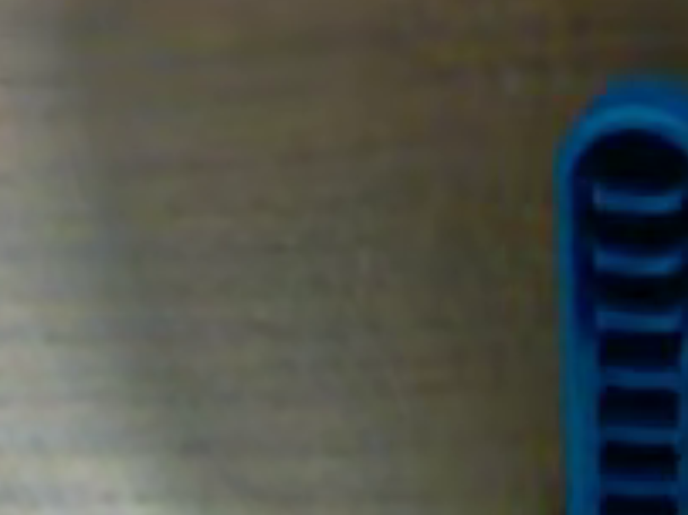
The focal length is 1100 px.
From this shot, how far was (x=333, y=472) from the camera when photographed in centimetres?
9.3

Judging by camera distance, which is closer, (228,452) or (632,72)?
(632,72)

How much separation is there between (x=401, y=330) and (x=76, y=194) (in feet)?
0.09

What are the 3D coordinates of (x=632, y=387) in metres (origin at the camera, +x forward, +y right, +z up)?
(0.081, 0.022, -0.010)

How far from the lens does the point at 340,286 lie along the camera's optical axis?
8.6 cm

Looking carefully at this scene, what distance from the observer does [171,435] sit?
9.6 centimetres

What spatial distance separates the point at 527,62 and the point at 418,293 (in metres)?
0.02

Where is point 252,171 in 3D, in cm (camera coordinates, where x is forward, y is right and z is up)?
(8.4, -0.6, 0.6)

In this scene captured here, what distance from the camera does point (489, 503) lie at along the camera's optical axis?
0.09m

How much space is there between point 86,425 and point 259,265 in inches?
0.86

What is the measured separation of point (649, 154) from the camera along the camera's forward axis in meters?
0.07

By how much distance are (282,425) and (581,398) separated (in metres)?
0.03

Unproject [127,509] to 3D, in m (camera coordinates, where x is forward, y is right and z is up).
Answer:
(0.100, -0.018, -0.021)

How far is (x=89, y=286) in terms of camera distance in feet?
0.30

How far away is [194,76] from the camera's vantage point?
8.2cm

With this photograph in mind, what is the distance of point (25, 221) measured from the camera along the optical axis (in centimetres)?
9.1

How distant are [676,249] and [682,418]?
0.043 ft

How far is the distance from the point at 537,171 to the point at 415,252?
0.037 feet

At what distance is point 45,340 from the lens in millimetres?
95
